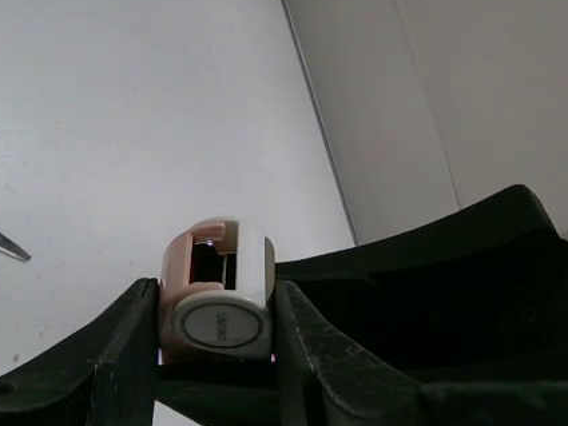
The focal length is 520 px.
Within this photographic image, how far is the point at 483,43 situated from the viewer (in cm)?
76.1

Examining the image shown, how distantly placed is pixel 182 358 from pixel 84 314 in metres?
0.286

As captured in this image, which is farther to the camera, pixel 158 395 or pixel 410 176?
pixel 410 176

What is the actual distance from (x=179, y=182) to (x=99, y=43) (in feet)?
0.487

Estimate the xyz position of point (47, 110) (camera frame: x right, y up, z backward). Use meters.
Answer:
(-0.189, 0.082, -0.406)

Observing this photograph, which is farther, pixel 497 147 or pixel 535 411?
pixel 497 147

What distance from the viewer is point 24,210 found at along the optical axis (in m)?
0.369

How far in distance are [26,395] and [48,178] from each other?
0.364 meters

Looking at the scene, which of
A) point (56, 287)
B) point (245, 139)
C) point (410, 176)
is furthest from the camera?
point (410, 176)

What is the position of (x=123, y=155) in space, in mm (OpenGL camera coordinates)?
(-145, 52, -463)

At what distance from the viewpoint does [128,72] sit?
1.619ft

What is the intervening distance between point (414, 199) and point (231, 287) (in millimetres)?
761

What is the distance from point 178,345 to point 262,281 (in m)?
0.029

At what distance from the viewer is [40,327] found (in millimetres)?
360

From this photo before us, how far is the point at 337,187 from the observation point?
32.41 inches

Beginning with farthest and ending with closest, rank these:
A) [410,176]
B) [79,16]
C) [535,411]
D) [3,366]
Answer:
1. [410,176]
2. [79,16]
3. [3,366]
4. [535,411]

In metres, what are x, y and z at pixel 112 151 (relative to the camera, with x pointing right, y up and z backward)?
(-0.152, 0.055, -0.455)

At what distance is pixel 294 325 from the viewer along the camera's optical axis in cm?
10.5

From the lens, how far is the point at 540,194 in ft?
2.508

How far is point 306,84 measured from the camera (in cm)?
80.8

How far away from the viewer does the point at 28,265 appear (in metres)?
0.363

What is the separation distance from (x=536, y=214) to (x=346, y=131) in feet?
2.384

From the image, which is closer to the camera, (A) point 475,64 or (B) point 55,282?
(B) point 55,282
